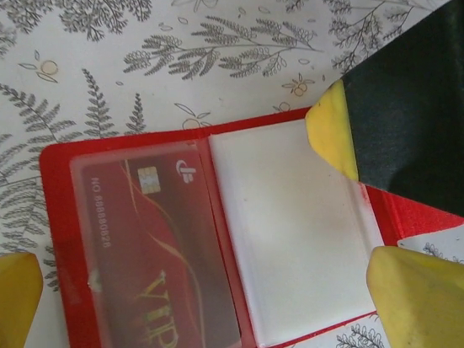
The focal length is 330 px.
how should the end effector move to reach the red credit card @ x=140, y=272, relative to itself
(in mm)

Go 26 millimeters left, 35 millimeters down and 30 millimeters forward.

